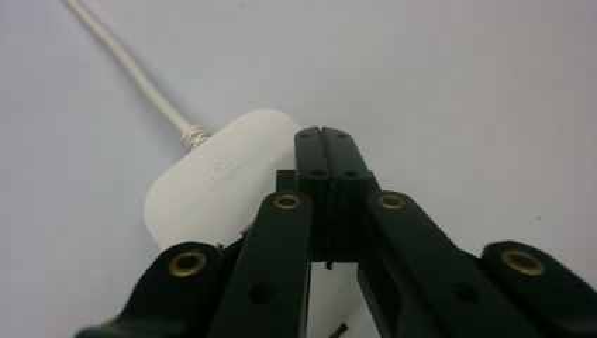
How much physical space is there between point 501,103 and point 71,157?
23.0 cm

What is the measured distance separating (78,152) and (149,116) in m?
0.042

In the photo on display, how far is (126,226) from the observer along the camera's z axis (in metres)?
0.145

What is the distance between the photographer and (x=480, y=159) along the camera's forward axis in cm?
14.6

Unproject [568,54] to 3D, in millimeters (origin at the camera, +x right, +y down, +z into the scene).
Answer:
(148, -63, 166)

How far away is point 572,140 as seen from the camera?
14.6 centimetres

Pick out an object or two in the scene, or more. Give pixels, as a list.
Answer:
- cable (134,69)

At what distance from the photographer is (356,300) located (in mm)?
105

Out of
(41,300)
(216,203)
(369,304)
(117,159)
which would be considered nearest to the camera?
(369,304)

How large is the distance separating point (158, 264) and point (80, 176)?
0.130m

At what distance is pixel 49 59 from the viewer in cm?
19.6

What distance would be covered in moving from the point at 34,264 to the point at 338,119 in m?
0.160

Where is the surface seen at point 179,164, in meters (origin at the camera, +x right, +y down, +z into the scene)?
(-0.047, -0.002, 0.121)

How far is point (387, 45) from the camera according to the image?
178mm

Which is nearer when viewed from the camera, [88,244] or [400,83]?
[88,244]

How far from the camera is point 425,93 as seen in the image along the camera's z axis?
16.3 cm

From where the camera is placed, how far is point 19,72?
0.193 m

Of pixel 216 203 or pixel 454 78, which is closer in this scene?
pixel 216 203
